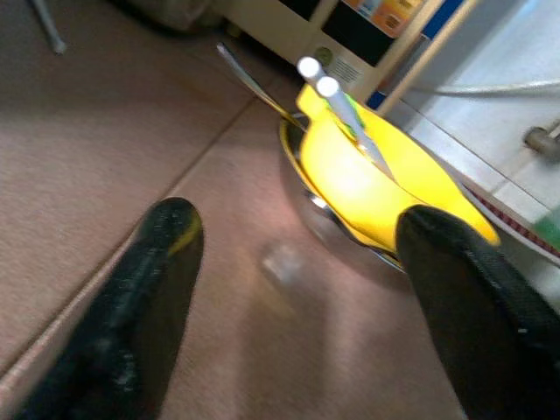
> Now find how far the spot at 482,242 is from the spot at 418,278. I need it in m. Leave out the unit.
0.020
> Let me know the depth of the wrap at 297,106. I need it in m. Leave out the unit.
not in the image
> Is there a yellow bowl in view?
yes
